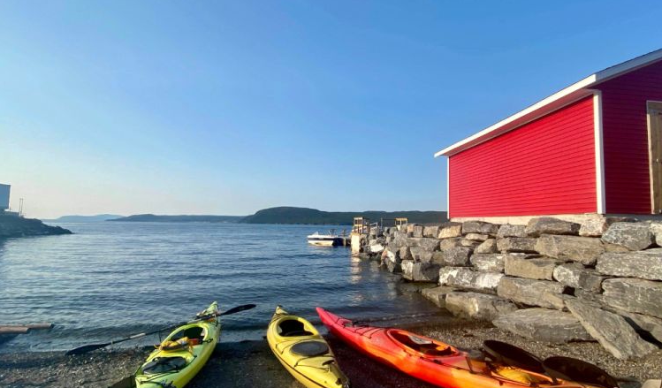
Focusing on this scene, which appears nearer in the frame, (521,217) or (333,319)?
(333,319)

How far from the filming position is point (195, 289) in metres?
16.6

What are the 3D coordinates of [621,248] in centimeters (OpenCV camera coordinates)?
(604, 115, 762)

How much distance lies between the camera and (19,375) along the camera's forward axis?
6926 millimetres

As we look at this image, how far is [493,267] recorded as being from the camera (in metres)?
11.4

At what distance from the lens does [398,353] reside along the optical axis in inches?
247

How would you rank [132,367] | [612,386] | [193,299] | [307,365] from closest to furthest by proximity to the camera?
[612,386] → [307,365] → [132,367] → [193,299]

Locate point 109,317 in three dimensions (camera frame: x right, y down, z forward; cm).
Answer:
(-692, 388, 1169)

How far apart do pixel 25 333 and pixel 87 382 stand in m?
4.78

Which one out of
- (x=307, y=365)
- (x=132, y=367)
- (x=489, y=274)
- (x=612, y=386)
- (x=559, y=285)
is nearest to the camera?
(x=612, y=386)

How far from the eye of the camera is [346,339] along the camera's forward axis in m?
8.10

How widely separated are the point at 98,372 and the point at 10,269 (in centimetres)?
2210

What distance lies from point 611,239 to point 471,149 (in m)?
8.50

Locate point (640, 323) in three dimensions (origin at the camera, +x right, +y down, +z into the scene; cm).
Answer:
(548, 231, 646)

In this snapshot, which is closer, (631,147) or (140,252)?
(631,147)

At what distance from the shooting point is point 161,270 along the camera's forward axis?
22349mm

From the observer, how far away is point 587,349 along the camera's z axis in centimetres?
672

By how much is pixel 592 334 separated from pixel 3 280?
2421cm

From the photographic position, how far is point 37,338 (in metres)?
9.54

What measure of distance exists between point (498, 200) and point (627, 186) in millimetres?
4473

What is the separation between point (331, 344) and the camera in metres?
8.32

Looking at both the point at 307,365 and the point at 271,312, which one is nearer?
the point at 307,365

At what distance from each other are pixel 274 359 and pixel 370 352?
6.64 ft
